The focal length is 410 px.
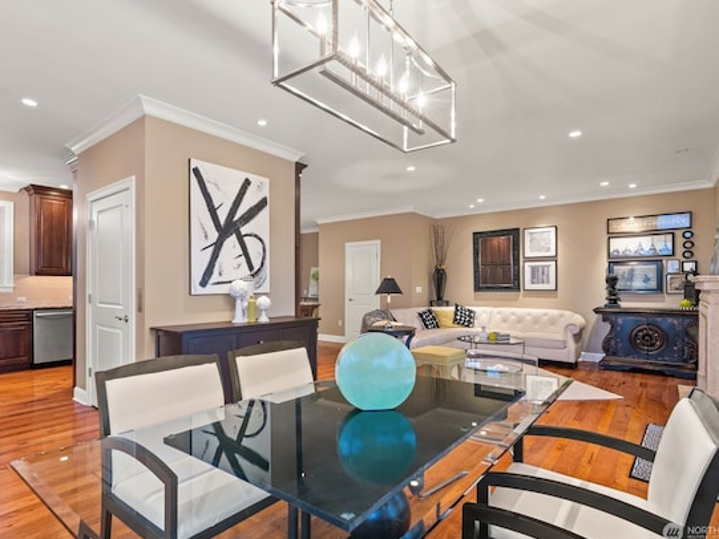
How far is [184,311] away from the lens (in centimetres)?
336

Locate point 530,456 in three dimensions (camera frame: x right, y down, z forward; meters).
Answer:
(1.15, 1.27, 2.85)

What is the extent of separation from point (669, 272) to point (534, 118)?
397 cm

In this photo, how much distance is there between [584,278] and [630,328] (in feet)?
3.49

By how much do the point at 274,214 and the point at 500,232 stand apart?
4600mm

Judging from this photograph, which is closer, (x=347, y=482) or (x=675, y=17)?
(x=347, y=482)

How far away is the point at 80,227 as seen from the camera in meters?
3.95

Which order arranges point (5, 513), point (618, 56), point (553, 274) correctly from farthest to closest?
point (553, 274) > point (618, 56) > point (5, 513)

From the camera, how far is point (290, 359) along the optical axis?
225 cm

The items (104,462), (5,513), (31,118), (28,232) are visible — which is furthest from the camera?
(28,232)

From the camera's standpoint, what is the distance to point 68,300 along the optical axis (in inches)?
237

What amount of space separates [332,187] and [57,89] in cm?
359

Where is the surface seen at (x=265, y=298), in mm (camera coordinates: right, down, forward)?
(-850, 256, 3634)

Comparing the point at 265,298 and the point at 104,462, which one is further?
the point at 265,298

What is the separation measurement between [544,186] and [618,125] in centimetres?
222

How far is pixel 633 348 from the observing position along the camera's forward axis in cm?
578

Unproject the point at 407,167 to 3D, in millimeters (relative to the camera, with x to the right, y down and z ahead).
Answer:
(563, -1221, 5001)

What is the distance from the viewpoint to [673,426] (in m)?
1.34

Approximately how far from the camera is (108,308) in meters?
3.51

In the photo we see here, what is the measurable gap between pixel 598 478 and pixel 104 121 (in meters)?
4.44

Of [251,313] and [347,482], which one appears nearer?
[347,482]

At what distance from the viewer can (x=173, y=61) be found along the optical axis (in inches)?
100

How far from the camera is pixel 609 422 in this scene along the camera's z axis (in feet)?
11.8
